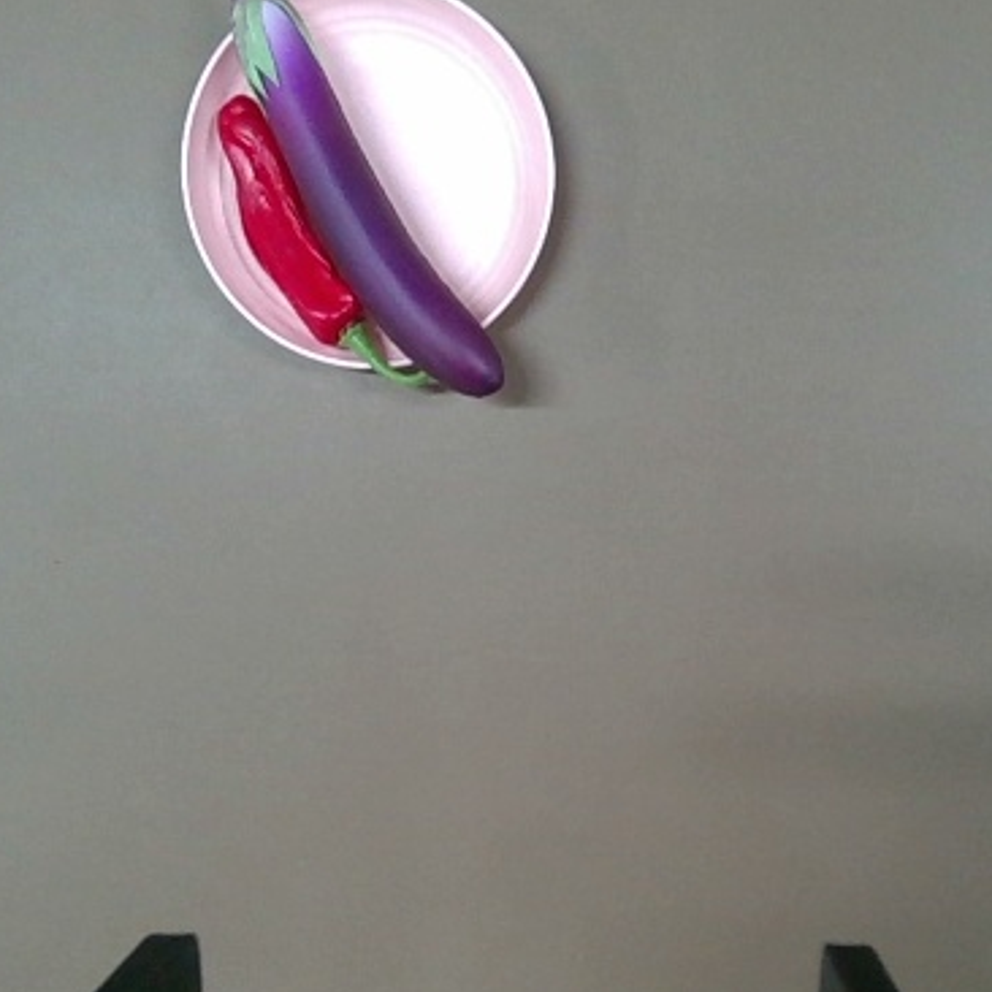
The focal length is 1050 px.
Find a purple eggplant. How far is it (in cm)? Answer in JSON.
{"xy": [348, 210], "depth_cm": 52.0}
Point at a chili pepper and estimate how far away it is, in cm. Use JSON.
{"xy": [288, 250], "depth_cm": 54.6}
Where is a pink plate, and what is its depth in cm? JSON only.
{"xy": [445, 109], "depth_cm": 55.8}
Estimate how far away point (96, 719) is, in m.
0.636
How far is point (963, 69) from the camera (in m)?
0.552
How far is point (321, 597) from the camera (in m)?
0.617
